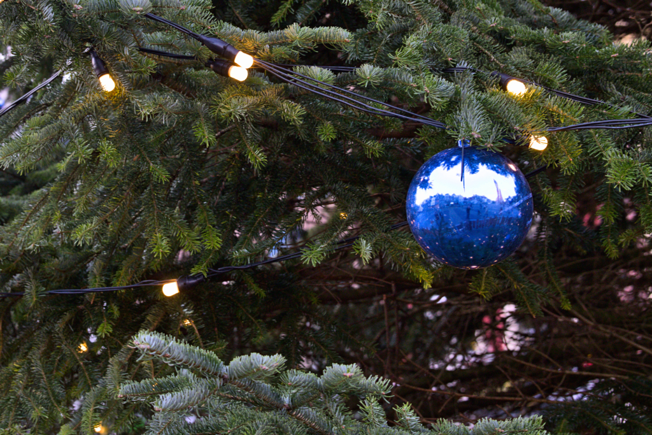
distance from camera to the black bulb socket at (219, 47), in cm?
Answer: 73.9cm
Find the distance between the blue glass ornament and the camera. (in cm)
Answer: 67.5cm
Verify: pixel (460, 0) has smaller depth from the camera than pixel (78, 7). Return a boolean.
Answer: false
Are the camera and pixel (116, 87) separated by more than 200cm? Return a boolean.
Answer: false
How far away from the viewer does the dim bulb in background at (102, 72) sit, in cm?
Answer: 75.6cm
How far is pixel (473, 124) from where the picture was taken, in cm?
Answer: 70.2cm
